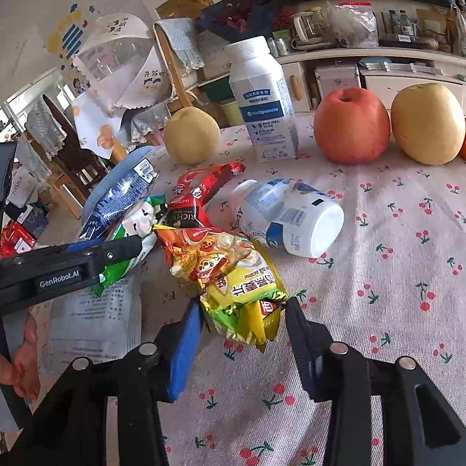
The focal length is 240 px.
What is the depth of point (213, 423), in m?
0.10
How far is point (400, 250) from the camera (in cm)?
13.1
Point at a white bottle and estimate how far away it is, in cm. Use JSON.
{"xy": [256, 80], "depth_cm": 17.5}
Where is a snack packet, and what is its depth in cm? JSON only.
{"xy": [241, 296], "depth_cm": 10.3}
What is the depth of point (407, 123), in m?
0.15
